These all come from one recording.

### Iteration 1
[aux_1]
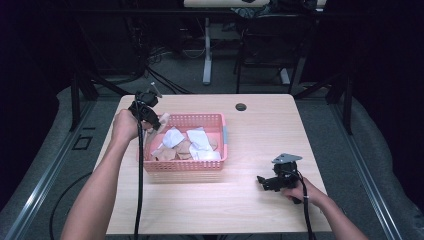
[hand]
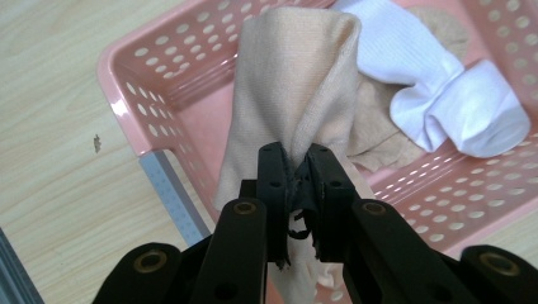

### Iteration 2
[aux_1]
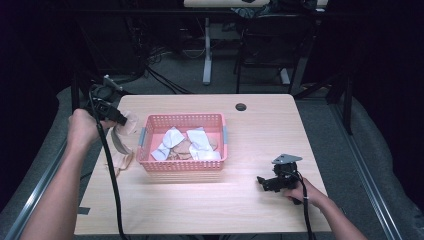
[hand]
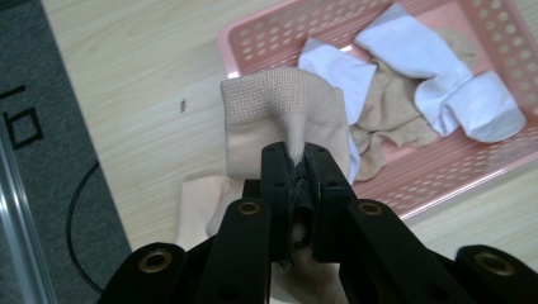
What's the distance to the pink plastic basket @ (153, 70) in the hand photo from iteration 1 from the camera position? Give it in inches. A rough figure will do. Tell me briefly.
8 inches.
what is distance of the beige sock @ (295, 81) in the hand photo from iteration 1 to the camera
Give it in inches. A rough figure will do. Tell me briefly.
4 inches from the camera.
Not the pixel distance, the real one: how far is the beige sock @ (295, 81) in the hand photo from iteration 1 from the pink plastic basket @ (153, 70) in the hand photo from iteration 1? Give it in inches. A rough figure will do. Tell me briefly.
Best guess: 6 inches.
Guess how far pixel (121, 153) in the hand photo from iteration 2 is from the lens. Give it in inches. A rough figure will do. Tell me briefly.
12 inches, roughly.
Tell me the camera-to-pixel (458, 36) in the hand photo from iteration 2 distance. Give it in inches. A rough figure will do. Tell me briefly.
That's 12 inches.
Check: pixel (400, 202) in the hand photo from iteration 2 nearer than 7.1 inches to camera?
no
